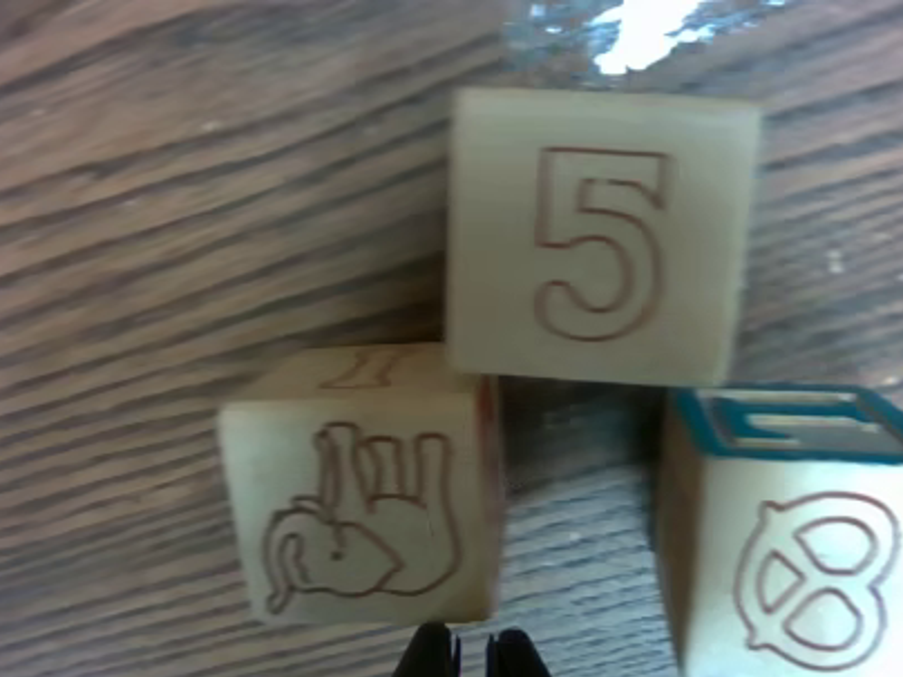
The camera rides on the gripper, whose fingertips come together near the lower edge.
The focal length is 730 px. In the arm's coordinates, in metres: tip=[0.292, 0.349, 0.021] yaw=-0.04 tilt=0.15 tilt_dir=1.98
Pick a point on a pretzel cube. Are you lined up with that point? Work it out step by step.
Pretzel cube: at (814, 483)
Spot straight below the gripper: (502, 564)
Offset right in the picture ≈ 0.036 m
Offset up in the picture ≈ 0.029 m
Picture right, in the arm's axes = (cos(yaw), sin(yaw)) = (cos(-0.04), sin(-0.04)) = (0.999, -0.040)
Picture up, in the arm's axes = (-sin(yaw), cos(yaw)) = (0.040, 0.999)
Move = offset right × picture right + offset up × picture up = 0.036 × (0.999, -0.040) + 0.029 × (0.040, 0.999) = (0.037, 0.028) m
Target = tip + move = (0.292, 0.349) + (0.037, 0.028) = (0.329, 0.377) m
Length of the move = √(0.037² + 0.028²) = 0.046 m
Lined up (within 0.02 m)? 0.046 ≥ 0.02, so no
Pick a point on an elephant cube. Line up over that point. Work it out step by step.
Elephant cube: at (360, 456)
Spot straight below the gripper: (502, 564)
Offset right in the picture ≈ -0.015 m
Offset up in the picture ≈ 0.030 m
Picture right, in the arm's axes = (cos(yaw), sin(yaw)) = (cos(-0.04), sin(-0.04)) = (0.999, -0.040)
Picture up, in the arm's axes = (-sin(yaw), cos(yaw)) = (0.040, 0.999)
Move = offset right × picture right + offset up × picture up = -0.015 × (0.999, -0.040) + 0.030 × (0.040, 0.999) = (-0.014, 0.031) m
Target = tip + move = (0.292, 0.349) + (-0.014, 0.031) = (0.278, 0.380) m
Length of the move = √((-0.014)² + 0.031²) = 0.034 m
Already lined up (within 0.02 m)? 0.034 ≥ 0.02, so no
